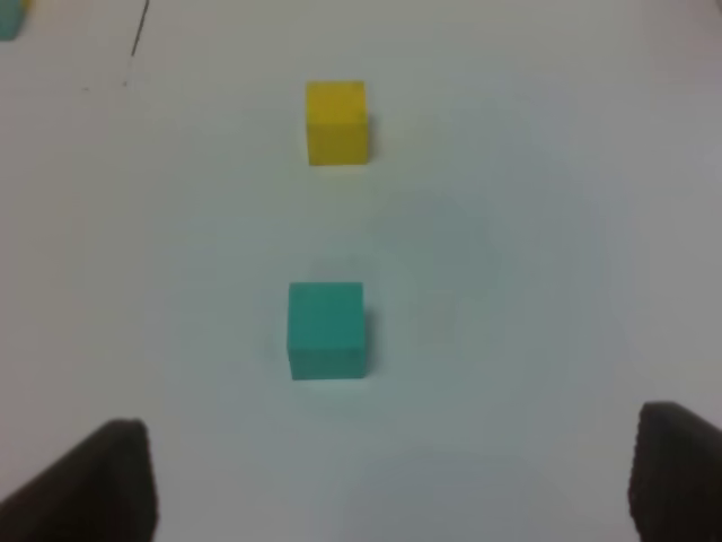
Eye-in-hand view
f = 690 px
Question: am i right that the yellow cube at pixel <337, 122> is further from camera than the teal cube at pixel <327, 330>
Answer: Yes.

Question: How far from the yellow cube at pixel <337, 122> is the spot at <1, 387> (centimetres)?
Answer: 24.9

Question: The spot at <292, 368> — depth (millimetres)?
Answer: 369

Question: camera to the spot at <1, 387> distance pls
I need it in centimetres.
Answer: 37.3

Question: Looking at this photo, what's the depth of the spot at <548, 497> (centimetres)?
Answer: 34.3

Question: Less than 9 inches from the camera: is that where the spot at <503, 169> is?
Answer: No.

